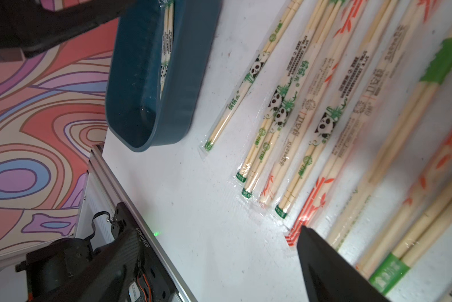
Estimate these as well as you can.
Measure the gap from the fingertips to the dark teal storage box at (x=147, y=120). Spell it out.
twenty-eight centimetres
